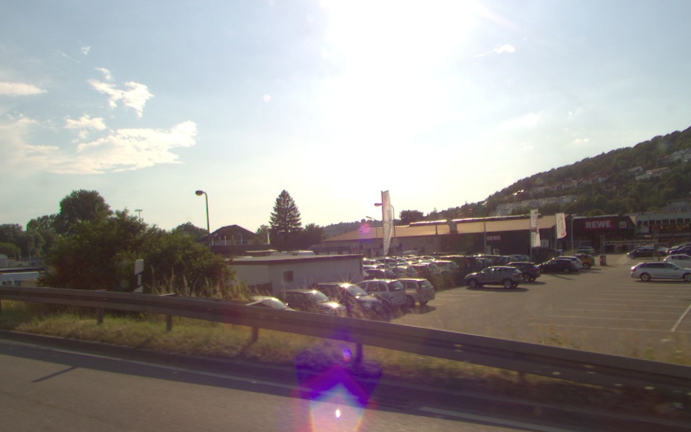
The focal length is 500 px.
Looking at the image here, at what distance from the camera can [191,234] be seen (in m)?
15.7

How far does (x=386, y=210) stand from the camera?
108 feet

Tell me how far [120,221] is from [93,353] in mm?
6933

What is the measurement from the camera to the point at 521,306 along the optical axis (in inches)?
1042

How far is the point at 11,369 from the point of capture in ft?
22.1

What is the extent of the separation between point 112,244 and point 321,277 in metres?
15.9

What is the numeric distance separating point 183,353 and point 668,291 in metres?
34.1

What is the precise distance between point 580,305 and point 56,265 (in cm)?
2433

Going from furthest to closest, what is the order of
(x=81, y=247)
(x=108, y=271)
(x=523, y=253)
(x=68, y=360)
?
1. (x=523, y=253)
2. (x=81, y=247)
3. (x=108, y=271)
4. (x=68, y=360)

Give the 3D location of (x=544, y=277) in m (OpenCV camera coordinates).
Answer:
(19.66, 5.82, 48.60)

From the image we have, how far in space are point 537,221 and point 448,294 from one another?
26043 mm

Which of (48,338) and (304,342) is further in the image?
(48,338)

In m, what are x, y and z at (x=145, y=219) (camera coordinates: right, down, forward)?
(-5.94, 0.11, 14.97)

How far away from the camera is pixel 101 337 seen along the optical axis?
834cm

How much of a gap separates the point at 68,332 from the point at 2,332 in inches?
75.7

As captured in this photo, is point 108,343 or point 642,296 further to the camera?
point 642,296

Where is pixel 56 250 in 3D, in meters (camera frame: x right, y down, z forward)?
(-8.37, 0.98, 14.53)

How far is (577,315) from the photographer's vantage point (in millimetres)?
22807

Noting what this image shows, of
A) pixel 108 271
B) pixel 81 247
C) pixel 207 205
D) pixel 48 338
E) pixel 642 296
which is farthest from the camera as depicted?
pixel 642 296

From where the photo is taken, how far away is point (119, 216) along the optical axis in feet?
46.6

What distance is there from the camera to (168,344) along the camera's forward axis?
7456 mm

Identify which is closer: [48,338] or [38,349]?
[38,349]

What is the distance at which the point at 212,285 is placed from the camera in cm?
1333
